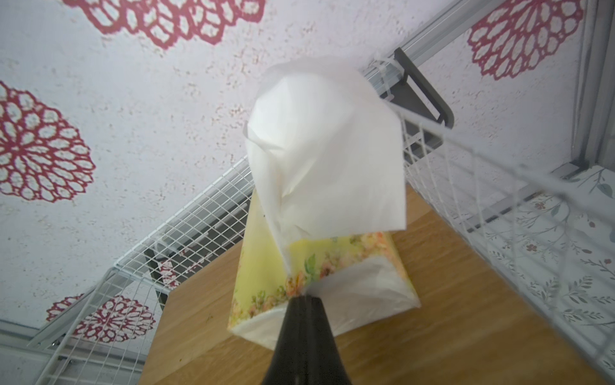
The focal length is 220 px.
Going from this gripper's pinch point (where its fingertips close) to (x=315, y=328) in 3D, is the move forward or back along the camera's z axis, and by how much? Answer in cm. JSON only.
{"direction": "back", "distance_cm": 2.2}

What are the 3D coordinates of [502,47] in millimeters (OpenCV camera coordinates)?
(310, -207, 336)

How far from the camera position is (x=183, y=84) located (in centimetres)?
28.4

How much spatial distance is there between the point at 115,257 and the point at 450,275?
0.553m

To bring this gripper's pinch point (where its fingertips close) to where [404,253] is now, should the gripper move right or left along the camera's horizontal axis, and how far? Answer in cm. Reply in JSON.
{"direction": "right", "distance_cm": 6.0}

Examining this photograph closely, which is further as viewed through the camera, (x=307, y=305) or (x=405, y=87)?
(x=405, y=87)

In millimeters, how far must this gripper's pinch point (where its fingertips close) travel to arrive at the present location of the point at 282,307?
12

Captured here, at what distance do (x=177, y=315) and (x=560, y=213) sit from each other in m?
0.671

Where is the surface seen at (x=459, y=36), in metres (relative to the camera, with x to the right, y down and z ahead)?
(0.227, -0.209, 0.315)

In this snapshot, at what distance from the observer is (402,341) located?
0.343ft

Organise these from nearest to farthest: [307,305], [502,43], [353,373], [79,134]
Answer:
1. [307,305]
2. [353,373]
3. [79,134]
4. [502,43]

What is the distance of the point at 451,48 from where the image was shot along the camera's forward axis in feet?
1.060

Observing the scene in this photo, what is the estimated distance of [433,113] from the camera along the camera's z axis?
0.976 ft

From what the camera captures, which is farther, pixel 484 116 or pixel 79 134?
pixel 484 116

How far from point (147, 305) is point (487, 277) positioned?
0.666 meters

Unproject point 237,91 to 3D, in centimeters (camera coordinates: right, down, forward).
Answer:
(-9.5, -12.6, 30.0)

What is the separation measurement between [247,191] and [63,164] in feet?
0.861

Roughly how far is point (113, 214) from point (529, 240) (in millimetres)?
777

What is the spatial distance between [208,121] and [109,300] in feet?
1.561

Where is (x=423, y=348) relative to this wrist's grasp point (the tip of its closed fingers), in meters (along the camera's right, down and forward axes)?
(0.054, 0.018, 0.003)

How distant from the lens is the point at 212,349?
173 mm

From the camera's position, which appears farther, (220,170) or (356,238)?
(220,170)

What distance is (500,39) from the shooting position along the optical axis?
329 millimetres

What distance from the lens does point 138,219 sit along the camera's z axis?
1.261ft

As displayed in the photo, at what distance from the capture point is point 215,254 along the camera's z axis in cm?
37.2

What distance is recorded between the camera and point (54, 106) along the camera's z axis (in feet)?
0.889

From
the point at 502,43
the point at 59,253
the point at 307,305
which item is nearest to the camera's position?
the point at 307,305
